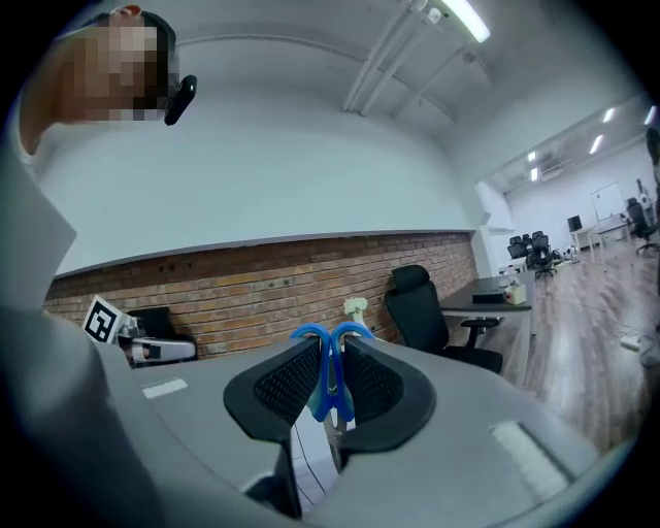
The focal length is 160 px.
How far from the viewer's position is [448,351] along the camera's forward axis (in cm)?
96.6

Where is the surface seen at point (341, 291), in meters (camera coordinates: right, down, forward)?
(0.065, 0.189, 0.962)

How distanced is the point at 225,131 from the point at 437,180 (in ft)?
7.070

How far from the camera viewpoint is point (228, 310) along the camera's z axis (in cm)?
71.4

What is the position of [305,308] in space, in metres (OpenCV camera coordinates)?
(-0.148, 0.273, 0.863)

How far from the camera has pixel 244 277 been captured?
2.558 ft

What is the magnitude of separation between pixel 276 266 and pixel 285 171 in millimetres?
574

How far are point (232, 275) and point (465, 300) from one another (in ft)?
5.630

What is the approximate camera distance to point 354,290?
0.994 m

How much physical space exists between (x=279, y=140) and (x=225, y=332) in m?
1.234

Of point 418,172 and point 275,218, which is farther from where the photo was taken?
point 418,172

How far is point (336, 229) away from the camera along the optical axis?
2.899 feet

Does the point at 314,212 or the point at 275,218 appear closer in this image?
the point at 275,218

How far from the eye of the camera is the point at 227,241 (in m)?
0.663

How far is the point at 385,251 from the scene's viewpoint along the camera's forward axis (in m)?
1.156

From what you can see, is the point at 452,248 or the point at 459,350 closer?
the point at 459,350

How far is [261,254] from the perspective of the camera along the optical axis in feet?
2.743
